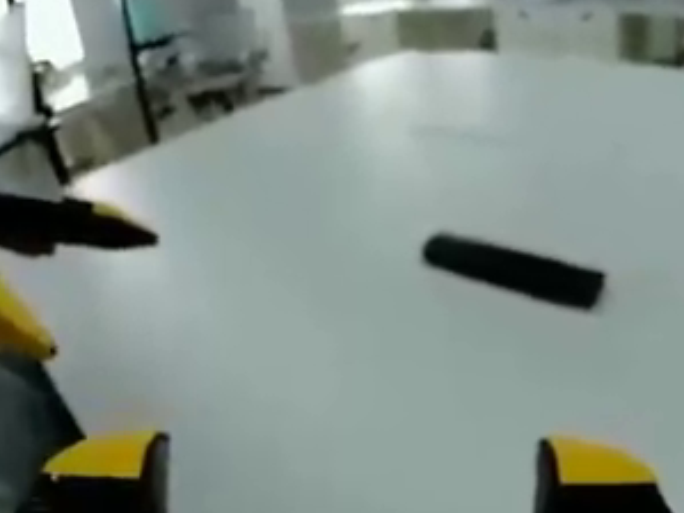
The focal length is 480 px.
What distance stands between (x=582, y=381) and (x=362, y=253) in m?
0.226

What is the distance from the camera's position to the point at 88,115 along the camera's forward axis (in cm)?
203.8

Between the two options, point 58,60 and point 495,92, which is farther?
point 58,60

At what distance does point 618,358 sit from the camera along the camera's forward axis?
269 mm

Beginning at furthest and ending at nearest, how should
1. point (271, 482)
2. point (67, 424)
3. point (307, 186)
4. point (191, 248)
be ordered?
point (307, 186) > point (191, 248) > point (67, 424) > point (271, 482)

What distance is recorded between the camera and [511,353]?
0.296m

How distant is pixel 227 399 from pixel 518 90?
0.756 m

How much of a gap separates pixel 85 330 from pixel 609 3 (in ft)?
8.910

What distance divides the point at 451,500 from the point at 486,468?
0.085 feet

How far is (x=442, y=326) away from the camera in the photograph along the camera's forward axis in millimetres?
332

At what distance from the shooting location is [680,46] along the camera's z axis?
7.384 feet

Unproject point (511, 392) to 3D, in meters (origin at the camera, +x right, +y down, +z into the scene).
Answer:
(0.100, 0.083, 0.269)

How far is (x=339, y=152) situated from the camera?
0.663 meters

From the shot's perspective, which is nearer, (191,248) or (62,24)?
(191,248)

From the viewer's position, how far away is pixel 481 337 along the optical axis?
31.5 cm

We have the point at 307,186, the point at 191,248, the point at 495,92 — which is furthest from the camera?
the point at 495,92

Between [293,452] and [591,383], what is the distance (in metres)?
0.179

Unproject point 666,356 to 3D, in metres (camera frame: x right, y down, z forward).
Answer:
(0.208, 0.071, 0.259)

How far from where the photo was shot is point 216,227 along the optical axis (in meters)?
0.520

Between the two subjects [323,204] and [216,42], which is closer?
[323,204]

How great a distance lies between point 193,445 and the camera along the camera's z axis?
10.72 inches

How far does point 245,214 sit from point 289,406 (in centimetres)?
29.5

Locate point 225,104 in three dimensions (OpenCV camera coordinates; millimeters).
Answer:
(-729, -931, 2839)
